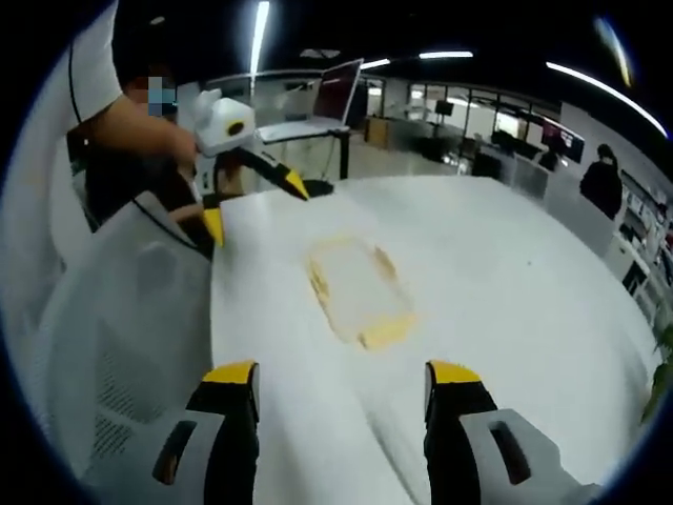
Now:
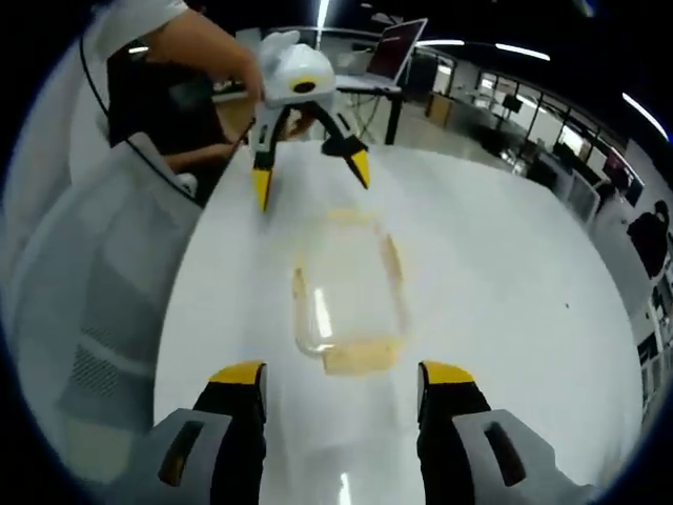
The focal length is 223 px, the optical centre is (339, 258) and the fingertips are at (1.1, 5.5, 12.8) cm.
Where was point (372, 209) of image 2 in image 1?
[351, 231]
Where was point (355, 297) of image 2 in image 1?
[366, 298]
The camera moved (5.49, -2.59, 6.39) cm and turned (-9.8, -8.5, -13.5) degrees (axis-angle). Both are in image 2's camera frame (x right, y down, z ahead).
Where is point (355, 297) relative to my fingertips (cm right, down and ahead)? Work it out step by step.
In image 1: (366, 298)
Lens distortion: small
Without the rotation = (366, 298) rotated by (9.8, 8.5, 13.5) degrees = (394, 269)
Shift in x = 394 - 355 = 39 px
Pixels from centre = 394 - 339 = 55 px
Depth = (focal length × move right - pixels from centre × move ahead) / shift = (223 × 5.49 - 55 × 6.39) / 39 = (1224.27 - 351.45) / 39 = 872.82 / 39 = 22.4 cm
Right of the camera = (x - centre x) × depth / focal length = (355 - 339) × 22.4 / 223 = 1.6 cm
Down from the camera = (y - centre y) × depth / focal length = (297 - 258) × 22.4 / 223 = 3.9 cm
Offset = (right, down, depth) - fingertips = (1.6, 3.9, 22.4) - (1.1, 5.5, 12.8) = (0.5, -1.6, 9.6) cm
Would the fingertips close on that exact spot? no
